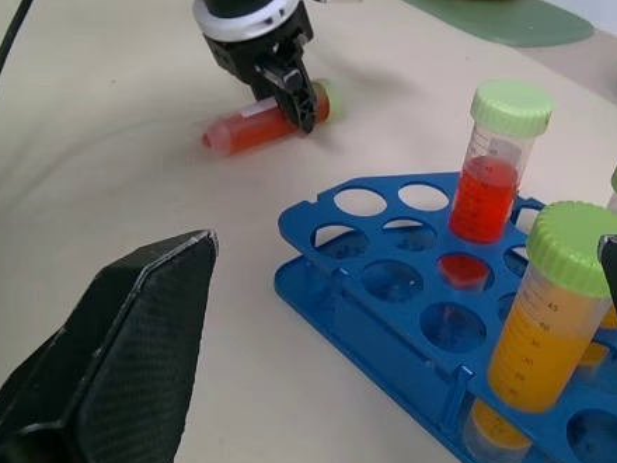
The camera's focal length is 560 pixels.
The z-distance from the camera to pixel (216, 173) is fifteen inches.
Straight-line distance, pixel (365, 415) to pixel (216, 173): eight inches.
The picture puts pixel (408, 427) at a depth of ten inches.
Along the optical axis, pixel (456, 222) is offset behind pixel (525, 365) by three inches.
